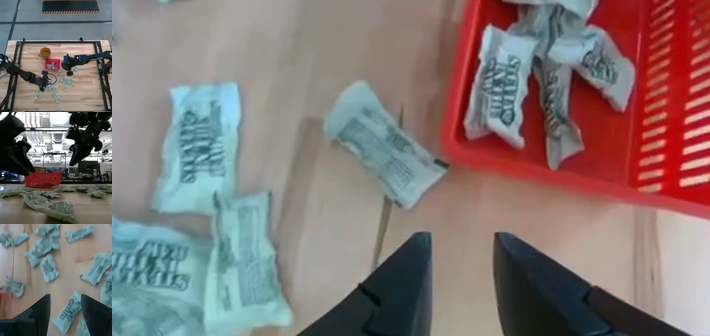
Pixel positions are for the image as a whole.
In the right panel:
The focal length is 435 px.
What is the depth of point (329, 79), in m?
0.20
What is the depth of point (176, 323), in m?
0.17
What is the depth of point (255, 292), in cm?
17.1
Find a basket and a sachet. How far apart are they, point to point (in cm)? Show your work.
Basket: pixel (674, 104), depth ≈ 19.5 cm
Sachet: pixel (385, 143), depth ≈ 19.0 cm
Difference across the image ≈ 13.2 cm
Depth difference = 19.5 - 19.0 = 0.5 cm
Total distance = √(difference across the image² + depth difference²) = √(13.2² + 0.5²) = 13.2 cm
